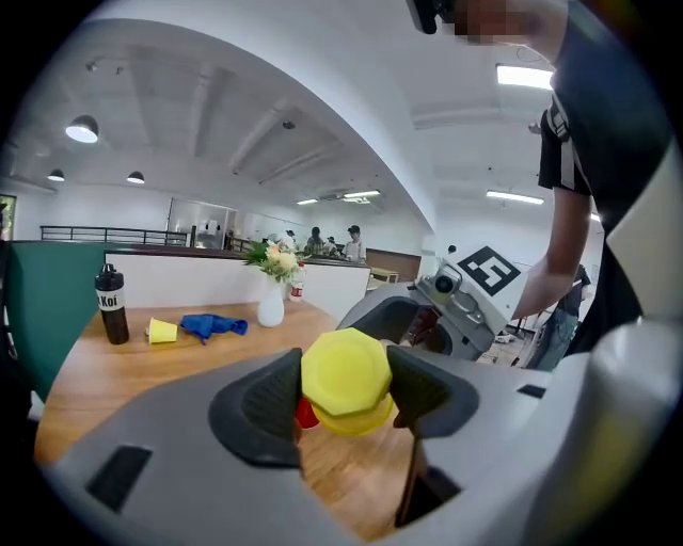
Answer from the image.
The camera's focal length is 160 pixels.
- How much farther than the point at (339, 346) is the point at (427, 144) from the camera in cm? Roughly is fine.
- about 216 cm
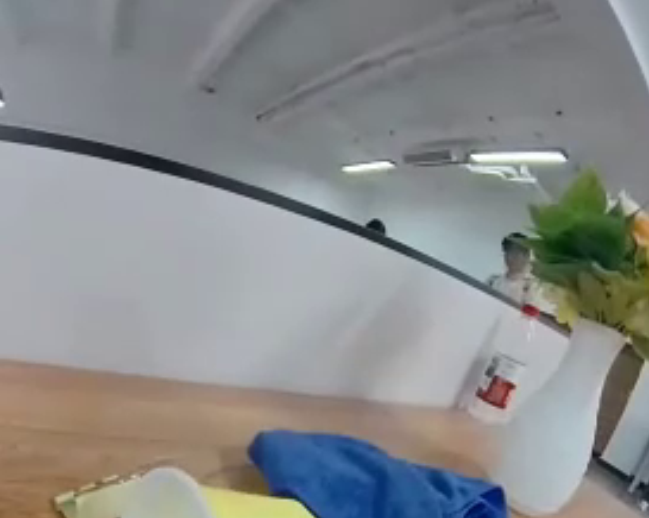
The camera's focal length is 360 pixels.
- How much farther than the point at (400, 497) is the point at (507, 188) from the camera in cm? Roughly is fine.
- about 499 cm
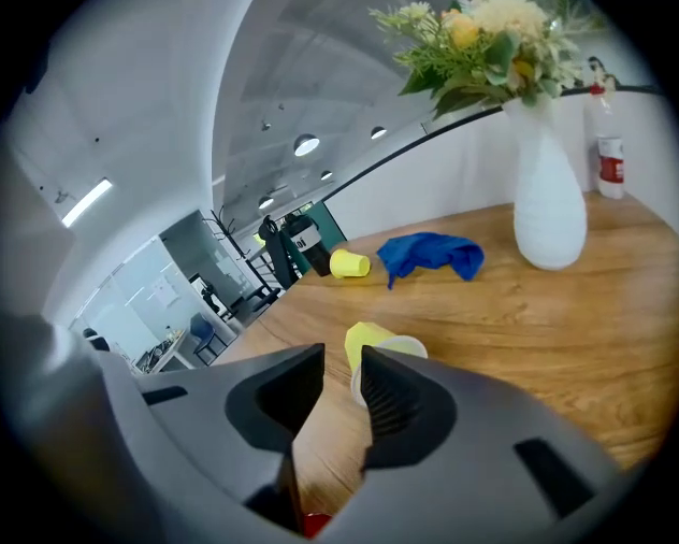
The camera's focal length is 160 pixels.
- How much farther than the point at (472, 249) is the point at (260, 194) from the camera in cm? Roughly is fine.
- about 456 cm
